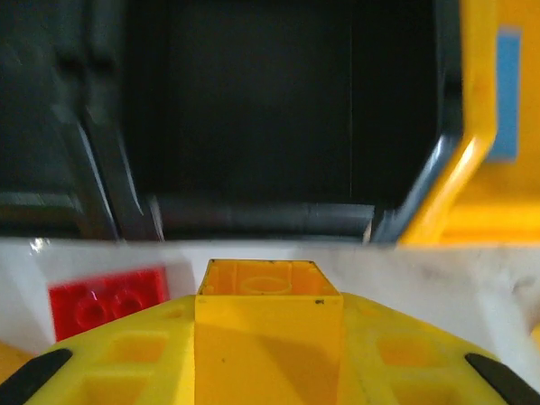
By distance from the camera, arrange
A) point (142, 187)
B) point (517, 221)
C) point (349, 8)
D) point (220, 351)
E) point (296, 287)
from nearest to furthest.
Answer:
point (220, 351) → point (296, 287) → point (142, 187) → point (517, 221) → point (349, 8)

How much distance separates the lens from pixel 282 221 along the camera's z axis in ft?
0.496

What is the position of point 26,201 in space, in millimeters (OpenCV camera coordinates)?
(-93, -1, 132)

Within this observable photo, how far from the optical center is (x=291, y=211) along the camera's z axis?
14.7 centimetres

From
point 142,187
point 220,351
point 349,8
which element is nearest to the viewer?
point 220,351

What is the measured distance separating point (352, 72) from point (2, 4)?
0.593ft

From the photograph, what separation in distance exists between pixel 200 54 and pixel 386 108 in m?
0.098

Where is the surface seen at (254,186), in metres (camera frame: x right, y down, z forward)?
(-0.008, -0.008, 0.185)

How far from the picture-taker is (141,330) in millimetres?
70

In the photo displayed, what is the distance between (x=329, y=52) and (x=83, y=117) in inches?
5.34

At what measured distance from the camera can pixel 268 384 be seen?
0.222 feet

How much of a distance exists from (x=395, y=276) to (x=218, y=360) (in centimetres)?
15.5

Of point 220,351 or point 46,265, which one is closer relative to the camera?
point 220,351

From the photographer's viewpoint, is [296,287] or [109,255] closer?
[296,287]

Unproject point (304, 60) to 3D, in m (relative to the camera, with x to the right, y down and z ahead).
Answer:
(0.019, -0.076, 0.189)

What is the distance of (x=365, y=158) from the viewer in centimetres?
17.3

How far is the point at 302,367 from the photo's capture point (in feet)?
0.194

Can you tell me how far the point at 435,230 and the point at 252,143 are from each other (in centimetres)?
9.7

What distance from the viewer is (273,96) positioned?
0.187m

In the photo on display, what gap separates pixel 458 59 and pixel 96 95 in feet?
0.378

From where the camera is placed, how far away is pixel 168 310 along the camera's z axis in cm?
7.9

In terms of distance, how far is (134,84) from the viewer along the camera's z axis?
12.4 centimetres
